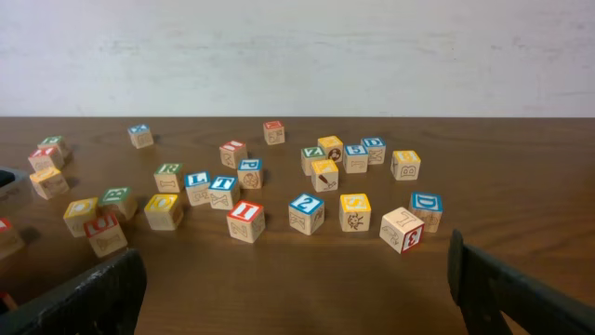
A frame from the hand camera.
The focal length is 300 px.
In the real world, how wide is the yellow-topped cube located at (354, 206)?
a) 32mm b) 217mm c) 115mm d) 61mm
a) 32mm
please estimate depth for the yellow-topped cube located at (354, 206)
a) 84mm b) 131mm c) 206mm d) 324mm
d) 324mm
